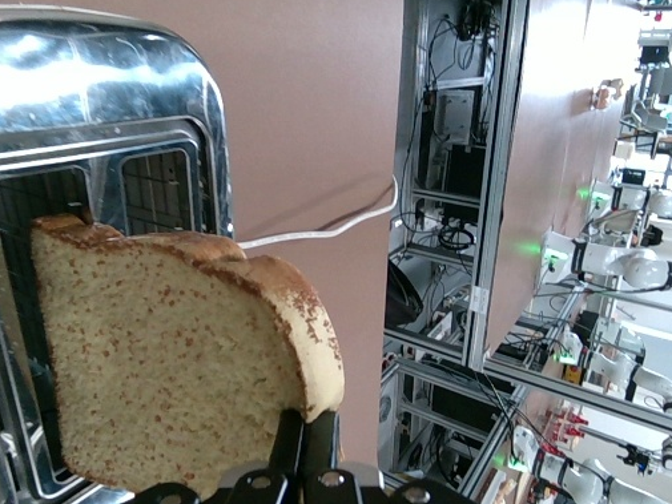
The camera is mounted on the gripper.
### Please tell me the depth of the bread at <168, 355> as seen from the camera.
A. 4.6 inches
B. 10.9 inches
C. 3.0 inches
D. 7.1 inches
D

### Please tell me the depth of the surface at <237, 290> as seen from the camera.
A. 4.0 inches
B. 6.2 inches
B

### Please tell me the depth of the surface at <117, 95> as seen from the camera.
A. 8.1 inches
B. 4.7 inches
A

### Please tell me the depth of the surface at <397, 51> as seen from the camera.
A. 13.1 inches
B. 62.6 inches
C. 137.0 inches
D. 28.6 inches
D

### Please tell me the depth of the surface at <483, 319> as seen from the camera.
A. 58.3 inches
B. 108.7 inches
A

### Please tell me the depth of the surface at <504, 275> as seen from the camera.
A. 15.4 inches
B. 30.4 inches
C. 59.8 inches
C

